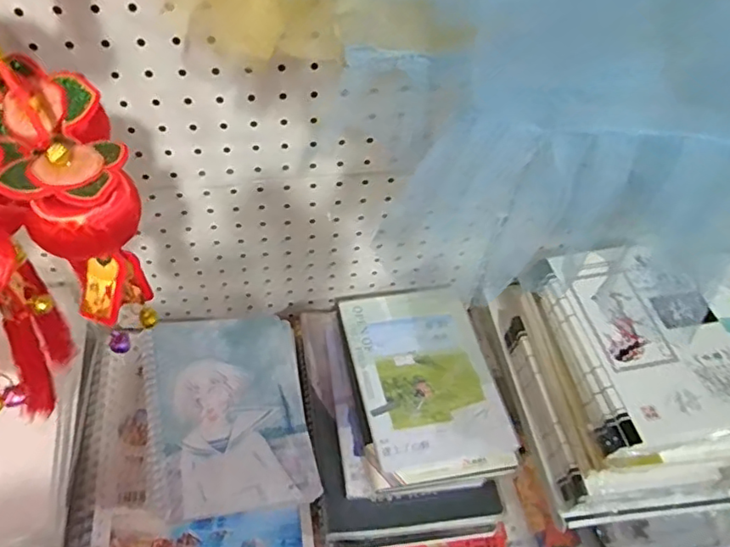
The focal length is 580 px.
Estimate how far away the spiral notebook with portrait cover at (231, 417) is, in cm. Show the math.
Endpoints: (231, 318), (231, 514)
Actual span: about 19.3 cm
Span in the image = 514 - 318 = 196 px
Distance = focal length * actual span / span in the image = 580 * 19.3 / 196 = 57.1 cm
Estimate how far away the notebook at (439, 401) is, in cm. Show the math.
Endpoints: (406, 291), (455, 481)
Actual span: about 20.8 cm
Span in the image = sqrt((455 - 406)^2 + (481 - 291)^2) = 196 px
Distance = focal length * actual span / span in the image = 580 * 20.8 / 196 = 61.6 cm
